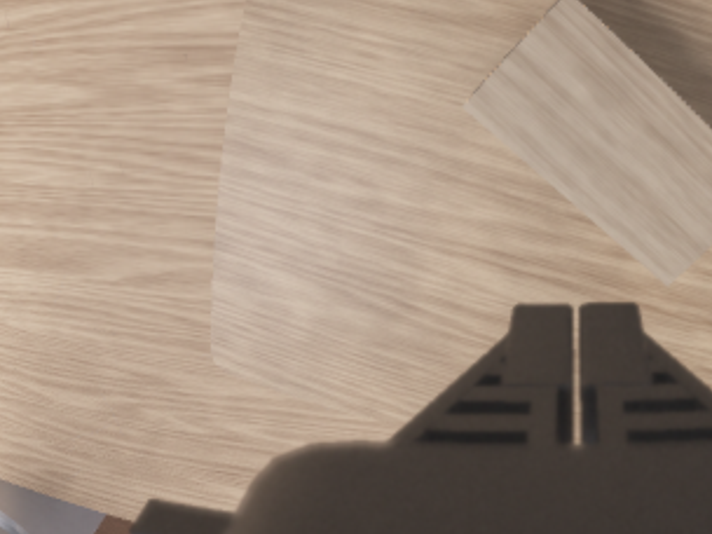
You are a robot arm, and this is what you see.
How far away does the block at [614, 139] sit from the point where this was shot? Depth: 17.9 cm.
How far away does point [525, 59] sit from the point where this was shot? Depth: 17.8 cm.
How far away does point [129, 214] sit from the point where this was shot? Depth: 27.4 cm.
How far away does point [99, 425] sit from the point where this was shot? Depth: 34.1 cm.
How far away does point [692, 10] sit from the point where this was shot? Depth: 17.7 cm.
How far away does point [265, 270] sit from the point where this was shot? Depth: 26.4 cm.
